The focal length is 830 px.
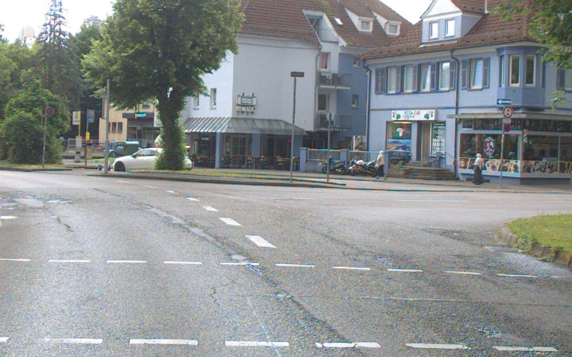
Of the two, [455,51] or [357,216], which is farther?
[455,51]

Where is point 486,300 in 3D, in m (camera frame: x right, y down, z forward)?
(2.04, 1.18, 8.73)

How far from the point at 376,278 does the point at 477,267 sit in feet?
6.99

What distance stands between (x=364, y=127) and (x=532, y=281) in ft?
172

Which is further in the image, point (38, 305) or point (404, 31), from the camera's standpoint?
point (404, 31)

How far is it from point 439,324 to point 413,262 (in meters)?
3.90

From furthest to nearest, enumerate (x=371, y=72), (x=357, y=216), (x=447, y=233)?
(x=371, y=72) > (x=357, y=216) > (x=447, y=233)

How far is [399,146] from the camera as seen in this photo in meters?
53.0

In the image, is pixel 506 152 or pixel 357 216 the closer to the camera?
pixel 357 216

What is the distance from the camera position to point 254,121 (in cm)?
5710

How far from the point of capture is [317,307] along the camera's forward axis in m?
7.83

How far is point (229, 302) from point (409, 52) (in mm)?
44803

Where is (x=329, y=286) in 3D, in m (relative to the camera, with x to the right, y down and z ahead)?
(0.46, 1.09, 8.98)

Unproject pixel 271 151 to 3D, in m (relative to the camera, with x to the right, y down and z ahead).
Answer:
(-1.16, -2.04, 66.03)

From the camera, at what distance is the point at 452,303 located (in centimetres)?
835

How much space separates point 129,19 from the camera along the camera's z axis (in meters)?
34.7

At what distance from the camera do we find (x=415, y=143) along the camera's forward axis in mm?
51529

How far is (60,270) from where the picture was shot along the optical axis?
31.0ft

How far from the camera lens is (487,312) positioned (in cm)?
809

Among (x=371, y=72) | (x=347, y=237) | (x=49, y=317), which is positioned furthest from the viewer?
(x=371, y=72)

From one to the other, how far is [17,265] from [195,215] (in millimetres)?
7273

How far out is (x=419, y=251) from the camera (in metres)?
12.6

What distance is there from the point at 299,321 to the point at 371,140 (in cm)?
4856
